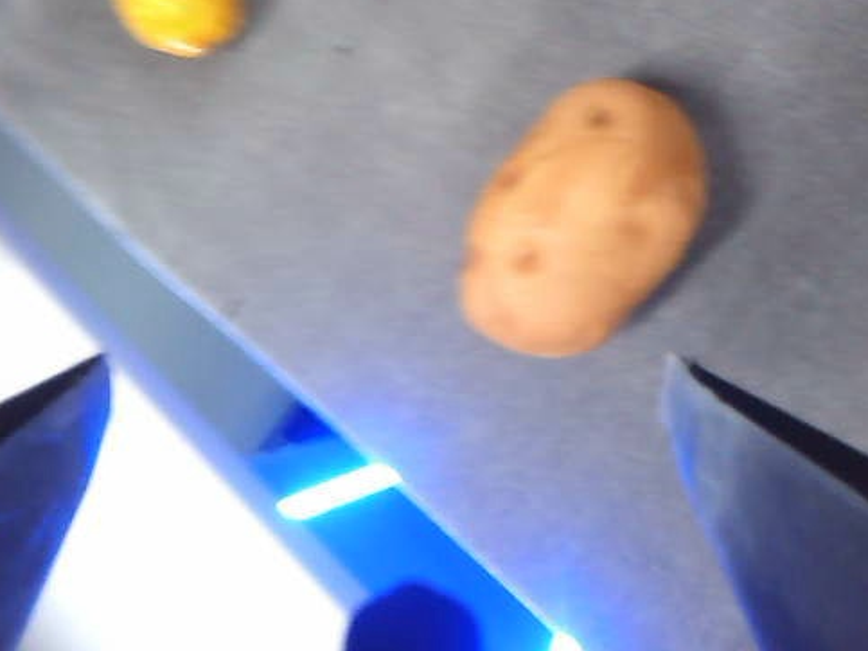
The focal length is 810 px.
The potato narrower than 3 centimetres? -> No
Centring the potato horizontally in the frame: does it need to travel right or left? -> Left
